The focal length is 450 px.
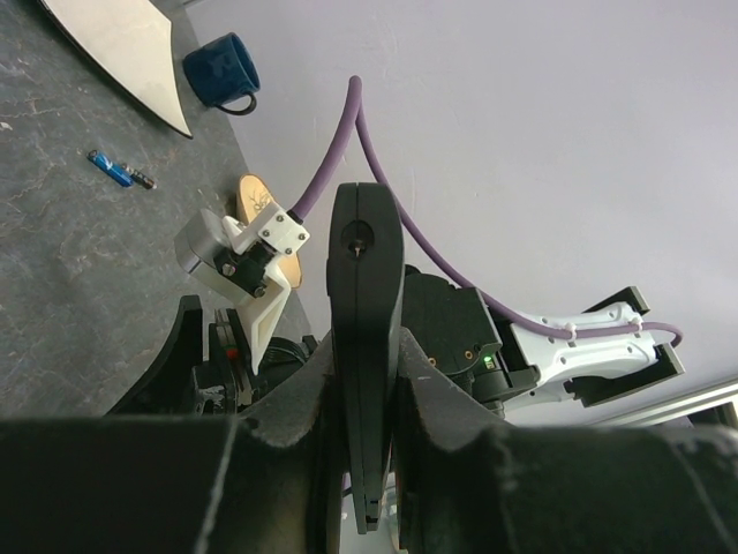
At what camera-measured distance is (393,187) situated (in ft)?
2.729

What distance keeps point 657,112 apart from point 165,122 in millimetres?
792

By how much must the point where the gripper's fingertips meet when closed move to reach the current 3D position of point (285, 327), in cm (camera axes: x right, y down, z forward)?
(-13.9, 5.7, 55.3)

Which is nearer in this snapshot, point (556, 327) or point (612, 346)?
point (556, 327)

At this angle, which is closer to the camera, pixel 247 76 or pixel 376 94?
pixel 247 76

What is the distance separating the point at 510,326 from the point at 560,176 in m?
0.570

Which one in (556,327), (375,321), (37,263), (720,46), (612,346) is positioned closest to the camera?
(375,321)

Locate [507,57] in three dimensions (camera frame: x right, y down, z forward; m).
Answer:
(0.232, -0.389, 0.790)

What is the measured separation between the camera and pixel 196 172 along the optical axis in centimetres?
58.7

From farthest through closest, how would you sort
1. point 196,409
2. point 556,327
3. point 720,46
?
point 720,46
point 556,327
point 196,409

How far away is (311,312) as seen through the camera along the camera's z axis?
0.850 meters

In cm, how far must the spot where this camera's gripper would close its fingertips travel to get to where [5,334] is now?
23.9

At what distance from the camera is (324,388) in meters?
0.094

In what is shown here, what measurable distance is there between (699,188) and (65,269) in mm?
943

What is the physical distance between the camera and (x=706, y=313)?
827 mm

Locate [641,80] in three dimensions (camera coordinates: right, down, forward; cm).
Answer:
(46.3, -34.5, 78.0)

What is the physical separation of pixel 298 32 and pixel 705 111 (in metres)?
0.731

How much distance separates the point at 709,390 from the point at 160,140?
0.988m

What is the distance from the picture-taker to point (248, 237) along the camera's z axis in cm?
20.3

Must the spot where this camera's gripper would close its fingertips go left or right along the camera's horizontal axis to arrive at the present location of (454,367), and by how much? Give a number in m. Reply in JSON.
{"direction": "right", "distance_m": 0.040}

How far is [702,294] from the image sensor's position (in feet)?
2.699

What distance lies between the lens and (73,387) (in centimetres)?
29.0

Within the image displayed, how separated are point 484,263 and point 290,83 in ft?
1.593

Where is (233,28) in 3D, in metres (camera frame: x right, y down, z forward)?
(-0.260, -0.454, 0.815)

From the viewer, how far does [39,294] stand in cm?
29.1

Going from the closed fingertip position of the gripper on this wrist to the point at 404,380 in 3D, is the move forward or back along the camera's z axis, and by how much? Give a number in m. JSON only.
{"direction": "back", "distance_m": 0.049}

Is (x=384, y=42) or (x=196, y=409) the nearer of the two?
(x=196, y=409)
